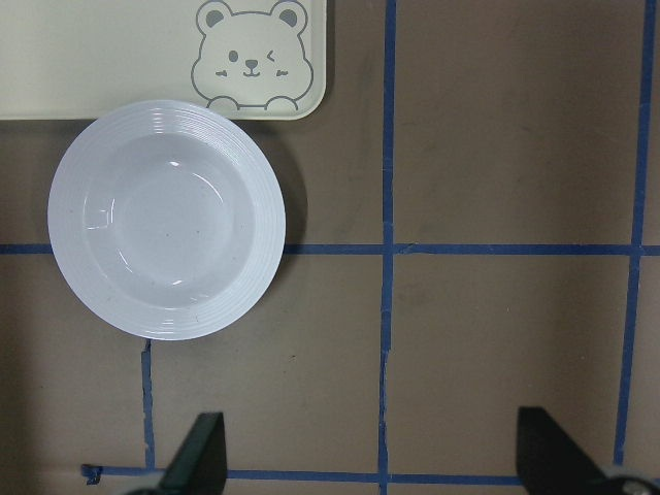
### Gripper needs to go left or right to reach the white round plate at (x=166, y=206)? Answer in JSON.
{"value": "left"}

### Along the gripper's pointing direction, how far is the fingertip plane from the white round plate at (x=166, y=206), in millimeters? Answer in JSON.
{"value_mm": 316}

